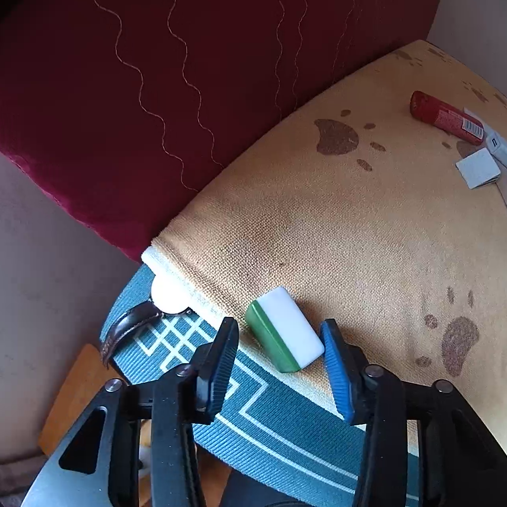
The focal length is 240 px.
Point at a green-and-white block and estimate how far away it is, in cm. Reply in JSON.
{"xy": [289, 329], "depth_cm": 11.1}
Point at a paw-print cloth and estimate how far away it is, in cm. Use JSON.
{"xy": [357, 238], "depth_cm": 15.3}
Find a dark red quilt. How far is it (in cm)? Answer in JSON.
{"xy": [159, 111], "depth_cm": 10.1}
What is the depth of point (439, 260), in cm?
15.0
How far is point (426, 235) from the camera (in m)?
0.15
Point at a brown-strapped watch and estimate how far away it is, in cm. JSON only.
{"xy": [139, 325], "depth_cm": 13.3}
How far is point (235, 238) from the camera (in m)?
0.15
